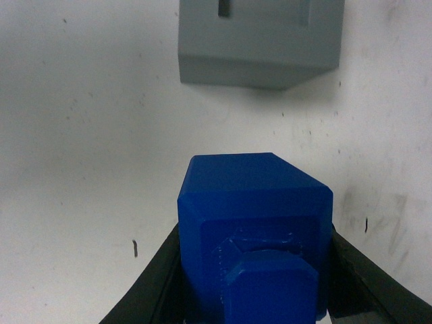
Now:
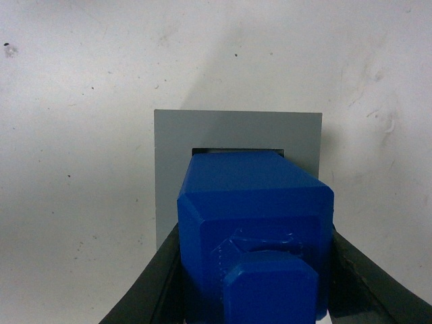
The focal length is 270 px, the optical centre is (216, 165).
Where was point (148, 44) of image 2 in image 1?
out of view
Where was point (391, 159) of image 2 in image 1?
[395, 34]
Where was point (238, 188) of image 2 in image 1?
on the gripper
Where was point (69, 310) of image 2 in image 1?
[57, 179]
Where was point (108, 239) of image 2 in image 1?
[106, 96]
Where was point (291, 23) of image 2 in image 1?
out of view
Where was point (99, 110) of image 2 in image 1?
out of view
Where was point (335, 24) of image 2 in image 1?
out of view
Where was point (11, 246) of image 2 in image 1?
out of view
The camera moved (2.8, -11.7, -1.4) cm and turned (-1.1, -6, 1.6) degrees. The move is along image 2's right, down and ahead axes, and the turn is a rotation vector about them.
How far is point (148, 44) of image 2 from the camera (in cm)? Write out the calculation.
In image 1: out of view, so can't triangulate
Depth ≈ 21.1 cm
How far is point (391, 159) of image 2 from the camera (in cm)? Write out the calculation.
In image 1: (395, 34)
Lens distortion: small
With the camera's turn undone = (395, 34) rotated by (1.1, 6, -1.6) degrees = (437, 11)
Disparity in y = 11 - 159 = -148 px
Pixels from centre = 11 - 165 = -154 px
Depth = (focal length × move down - pixels from centre × move ahead) / disparity = (270 × (-11.7) - (-154) × (-1.4)) / (-148) = (-3159 - 215.6) / (-148) = -3374.6 / (-148) = 22.8 cm
